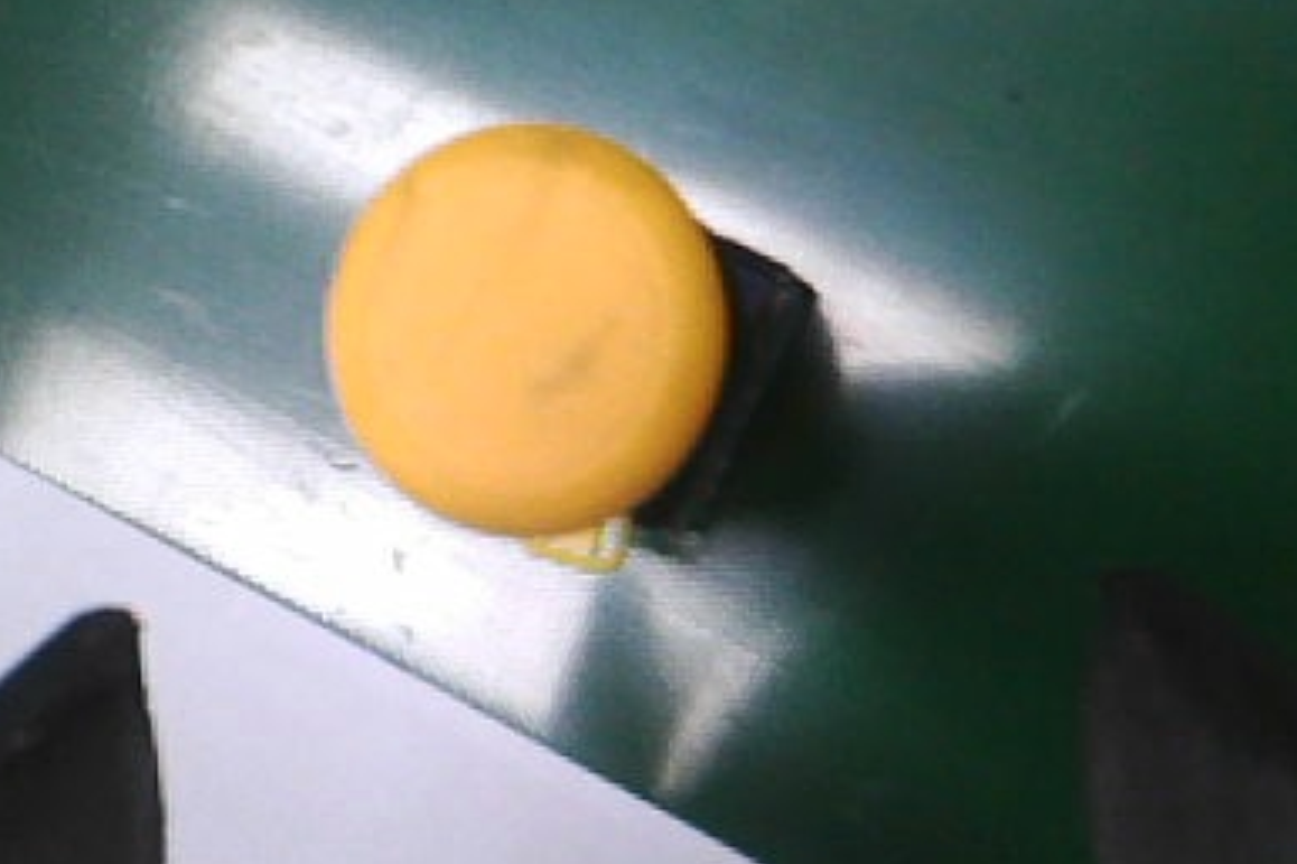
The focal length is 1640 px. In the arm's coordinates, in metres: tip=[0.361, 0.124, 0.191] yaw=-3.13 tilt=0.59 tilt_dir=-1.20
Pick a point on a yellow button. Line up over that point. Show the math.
Yellow button: pixel (529, 331)
Spot straight below the gripper: (808, 650)
Error right in the image ≈ -0.015 m
Error up in the image ≈ 0.032 m
Image right, in the arm's axes = (cos(yaw), sin(yaw)) = (cos(-3.13), sin(-3.13)) = (-1.000, -0.012)
Image up, in the arm's axes = (-sin(yaw), cos(yaw)) = (0.012, -1.000)
Move = error right · image right + error up · image up = -0.015 · (-1.000, -0.012) + 0.032 · (0.012, -1.000) = (0.015, -0.032) m
New position = tip + move = (0.361, 0.124) + (0.015, -0.032) = (0.376, 0.092) m
Length of the move = √(0.015² + (-0.032)²) = 0.035 m
Lined up already (within 0.02 m)? 0.035 ≥ 0.02, so no
